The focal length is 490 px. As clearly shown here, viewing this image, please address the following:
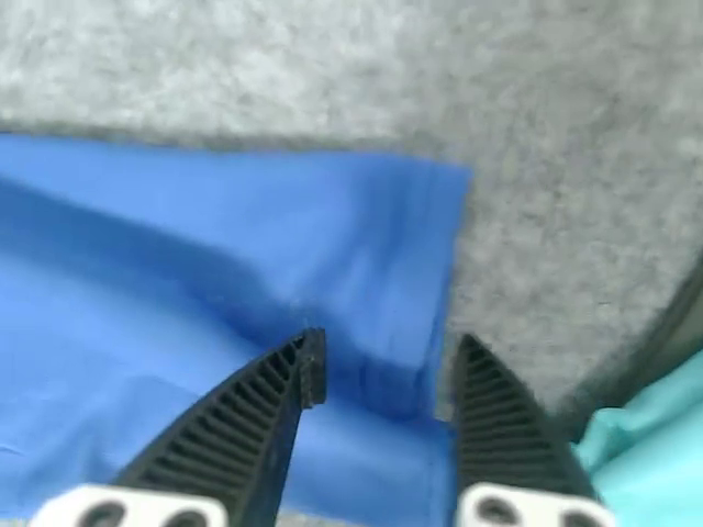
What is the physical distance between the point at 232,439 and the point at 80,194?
0.11 meters

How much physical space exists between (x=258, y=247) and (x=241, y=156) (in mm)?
29

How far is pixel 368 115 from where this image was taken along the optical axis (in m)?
0.15

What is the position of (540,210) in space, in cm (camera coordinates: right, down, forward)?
(5.7, -1.7, 15.9)

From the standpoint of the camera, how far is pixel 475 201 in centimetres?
15.7

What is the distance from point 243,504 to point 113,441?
0.422ft

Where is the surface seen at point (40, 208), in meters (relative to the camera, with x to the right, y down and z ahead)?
(-0.101, -0.018, 0.156)

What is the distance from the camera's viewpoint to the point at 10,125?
5.85 inches

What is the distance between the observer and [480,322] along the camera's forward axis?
0.17 m

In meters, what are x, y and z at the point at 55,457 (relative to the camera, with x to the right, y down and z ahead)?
(-0.114, 0.072, 0.184)

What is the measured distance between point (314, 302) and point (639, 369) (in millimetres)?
118

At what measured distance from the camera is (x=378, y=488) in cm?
17.4

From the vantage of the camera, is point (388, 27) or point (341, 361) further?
point (341, 361)

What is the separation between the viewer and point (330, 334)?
0.17m

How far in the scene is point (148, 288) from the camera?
165 mm

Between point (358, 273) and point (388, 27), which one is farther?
point (358, 273)

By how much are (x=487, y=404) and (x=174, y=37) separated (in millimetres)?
129

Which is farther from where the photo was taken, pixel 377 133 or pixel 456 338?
pixel 456 338

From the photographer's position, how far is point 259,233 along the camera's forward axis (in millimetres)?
160

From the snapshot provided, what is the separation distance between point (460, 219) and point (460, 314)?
0.03m

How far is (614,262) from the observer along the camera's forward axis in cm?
16.5
